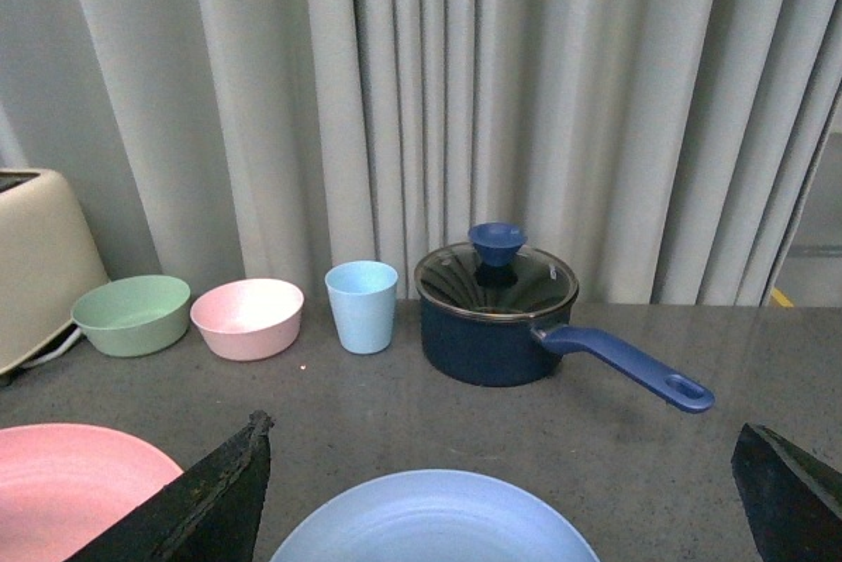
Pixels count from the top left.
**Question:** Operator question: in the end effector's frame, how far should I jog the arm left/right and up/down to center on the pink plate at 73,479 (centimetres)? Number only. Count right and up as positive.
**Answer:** (-28.6, -24.0)

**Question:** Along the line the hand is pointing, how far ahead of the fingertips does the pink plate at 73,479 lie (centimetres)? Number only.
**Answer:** 21.6

